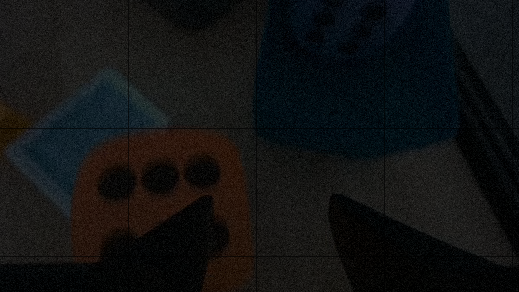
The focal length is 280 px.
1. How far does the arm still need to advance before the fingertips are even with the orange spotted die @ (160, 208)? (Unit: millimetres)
10 millimetres
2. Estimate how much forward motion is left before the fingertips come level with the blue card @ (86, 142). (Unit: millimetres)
85 millimetres
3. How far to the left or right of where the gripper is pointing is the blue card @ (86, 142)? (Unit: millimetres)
left: 117 millimetres
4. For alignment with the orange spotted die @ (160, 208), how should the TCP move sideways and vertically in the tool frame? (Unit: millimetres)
left: 47 millimetres, down: 8 millimetres
